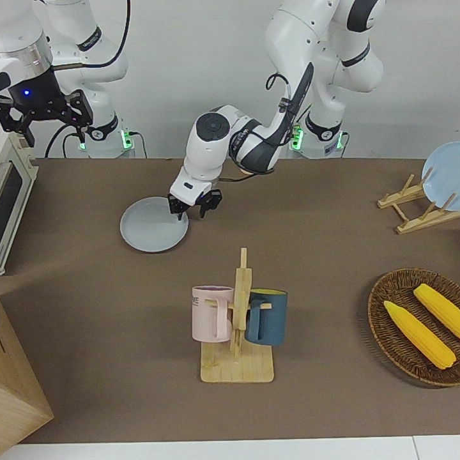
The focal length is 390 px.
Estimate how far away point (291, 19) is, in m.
0.780
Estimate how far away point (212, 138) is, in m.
0.766
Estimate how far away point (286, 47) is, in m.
0.794
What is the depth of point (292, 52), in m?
0.795
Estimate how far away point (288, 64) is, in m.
0.803
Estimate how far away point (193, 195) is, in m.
0.867
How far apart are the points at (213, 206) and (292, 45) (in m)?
0.433
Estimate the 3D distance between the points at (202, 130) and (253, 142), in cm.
12.1
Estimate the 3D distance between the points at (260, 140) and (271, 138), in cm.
2.5
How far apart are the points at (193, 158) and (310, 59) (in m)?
0.316
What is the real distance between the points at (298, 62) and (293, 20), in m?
0.081
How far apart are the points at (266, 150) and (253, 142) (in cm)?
3.3
